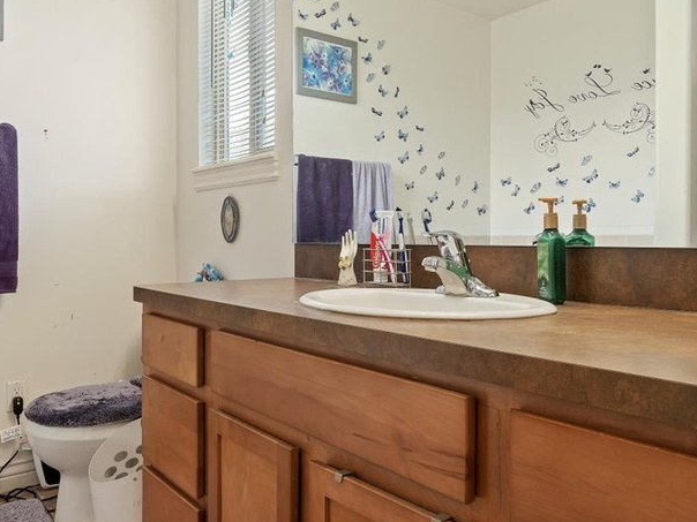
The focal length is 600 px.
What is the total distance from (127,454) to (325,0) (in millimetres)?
1504

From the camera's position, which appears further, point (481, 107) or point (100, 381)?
point (100, 381)

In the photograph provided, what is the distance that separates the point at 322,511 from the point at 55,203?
1875 millimetres

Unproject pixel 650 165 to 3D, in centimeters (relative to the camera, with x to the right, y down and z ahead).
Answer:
(57, -18, 118)

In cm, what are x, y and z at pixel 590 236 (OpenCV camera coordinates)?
(48, -5, 125)

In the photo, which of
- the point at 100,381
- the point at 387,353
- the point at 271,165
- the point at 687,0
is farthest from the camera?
the point at 100,381

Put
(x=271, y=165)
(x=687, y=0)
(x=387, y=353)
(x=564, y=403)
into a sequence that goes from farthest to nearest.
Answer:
(x=271, y=165)
(x=687, y=0)
(x=387, y=353)
(x=564, y=403)

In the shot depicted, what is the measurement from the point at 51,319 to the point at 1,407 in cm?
37

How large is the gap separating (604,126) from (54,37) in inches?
82.2

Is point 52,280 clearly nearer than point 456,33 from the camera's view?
No

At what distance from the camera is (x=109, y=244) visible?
97.6 inches

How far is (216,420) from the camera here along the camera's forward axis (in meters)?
1.23

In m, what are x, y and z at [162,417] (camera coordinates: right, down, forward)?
(-0.45, 0.38, 1.44)

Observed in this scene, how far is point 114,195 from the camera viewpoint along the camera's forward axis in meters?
2.49

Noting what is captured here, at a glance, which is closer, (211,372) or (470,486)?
(470,486)

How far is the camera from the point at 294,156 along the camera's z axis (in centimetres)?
193

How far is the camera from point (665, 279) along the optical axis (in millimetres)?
1131

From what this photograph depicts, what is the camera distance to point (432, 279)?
1.58 meters

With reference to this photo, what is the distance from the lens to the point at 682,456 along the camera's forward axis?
0.56 meters

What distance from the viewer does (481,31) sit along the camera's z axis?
1420 mm

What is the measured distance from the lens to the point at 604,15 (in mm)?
1234

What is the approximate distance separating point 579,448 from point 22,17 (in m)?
2.45

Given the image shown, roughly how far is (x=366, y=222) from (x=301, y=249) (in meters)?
0.30
